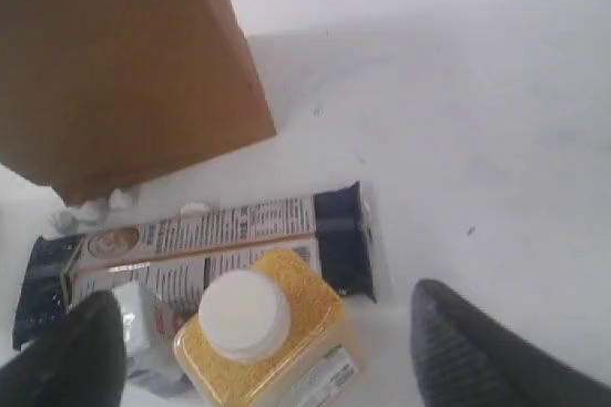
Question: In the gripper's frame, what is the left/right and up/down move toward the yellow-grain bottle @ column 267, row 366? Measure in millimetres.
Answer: right 6, down 95

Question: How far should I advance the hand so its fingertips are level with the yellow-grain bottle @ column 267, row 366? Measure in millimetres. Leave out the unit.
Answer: 108

